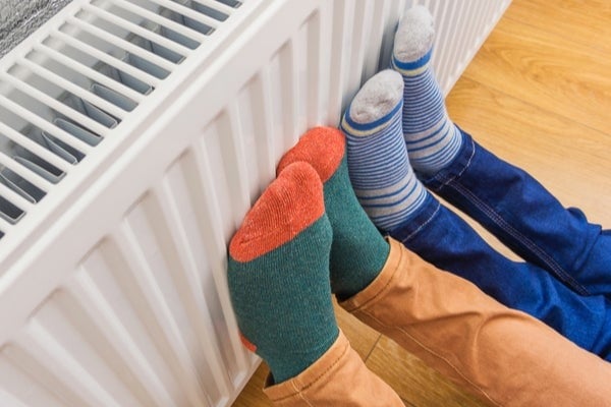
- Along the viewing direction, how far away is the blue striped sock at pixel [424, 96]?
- 108.8 centimeters
